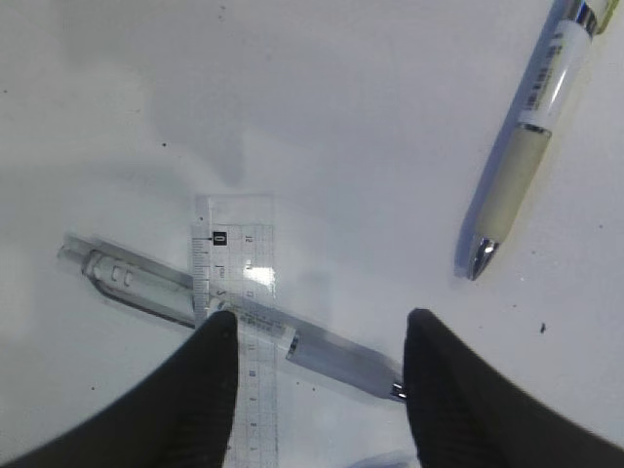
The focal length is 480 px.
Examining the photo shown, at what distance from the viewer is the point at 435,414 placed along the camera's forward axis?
3.76 inches

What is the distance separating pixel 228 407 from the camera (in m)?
0.108

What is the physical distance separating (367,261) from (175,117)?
0.291 ft

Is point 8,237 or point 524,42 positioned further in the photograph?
point 8,237

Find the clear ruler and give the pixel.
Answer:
[236,292]

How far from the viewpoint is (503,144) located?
0.167m

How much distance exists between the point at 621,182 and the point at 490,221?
1.86 inches

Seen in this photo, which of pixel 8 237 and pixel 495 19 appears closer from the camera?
pixel 495 19

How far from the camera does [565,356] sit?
0.177 metres

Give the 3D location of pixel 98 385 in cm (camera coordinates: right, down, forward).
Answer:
(-8.7, 6.8, 19.8)

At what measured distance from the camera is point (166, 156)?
0.180 m

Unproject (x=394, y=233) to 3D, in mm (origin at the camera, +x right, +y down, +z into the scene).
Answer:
(30, 5, 176)

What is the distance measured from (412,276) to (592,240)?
63 millimetres

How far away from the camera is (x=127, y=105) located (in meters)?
0.179

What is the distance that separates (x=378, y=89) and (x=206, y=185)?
0.237 ft

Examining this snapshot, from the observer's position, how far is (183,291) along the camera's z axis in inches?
7.10

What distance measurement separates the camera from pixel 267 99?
6.82 inches

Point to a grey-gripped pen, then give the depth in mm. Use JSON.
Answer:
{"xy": [341, 361], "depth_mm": 177}
